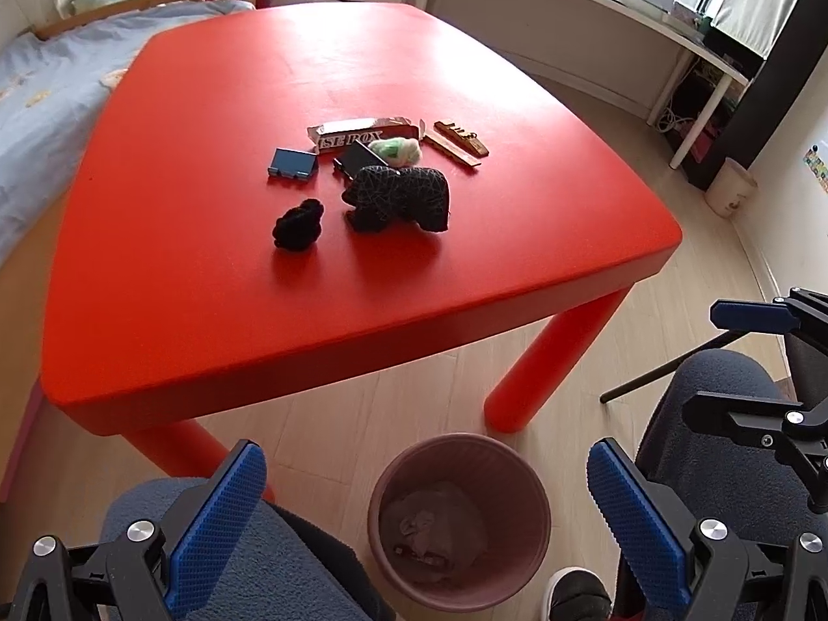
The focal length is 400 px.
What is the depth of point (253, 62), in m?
0.362
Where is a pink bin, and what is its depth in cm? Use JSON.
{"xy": [460, 523], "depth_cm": 57.5}
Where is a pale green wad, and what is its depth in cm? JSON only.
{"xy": [399, 150], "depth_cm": 26.4}
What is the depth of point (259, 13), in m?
0.496
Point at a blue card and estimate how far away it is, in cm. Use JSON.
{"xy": [291, 162], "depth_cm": 24.9}
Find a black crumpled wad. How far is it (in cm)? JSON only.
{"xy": [296, 225], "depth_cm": 20.7}
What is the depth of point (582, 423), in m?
0.736
